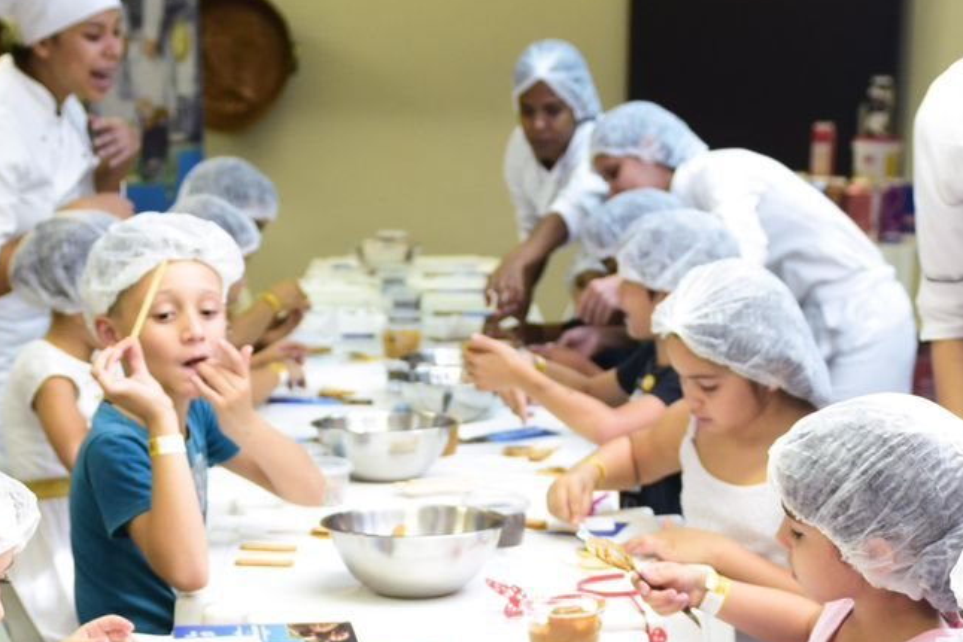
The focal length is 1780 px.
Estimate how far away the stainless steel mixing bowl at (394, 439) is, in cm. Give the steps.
Edge pixels: (316, 438), (457, 434)
Physical size ~ 29.9 cm
Size in the image = sqrt((457 - 316)**2 + (438 - 434)**2) = 141 px
Depth = focal length * physical size / size in the image = 1780 * 29.9 / 141 = 377.5 cm
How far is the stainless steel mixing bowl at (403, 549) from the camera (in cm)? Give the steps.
Edge pixels: (323, 521), (505, 521)
Physical size ~ 28.7 cm
Size in the image = 505 - 323 = 182 px
Depth = focal length * physical size / size in the image = 1780 * 28.7 / 182 = 280.7 cm
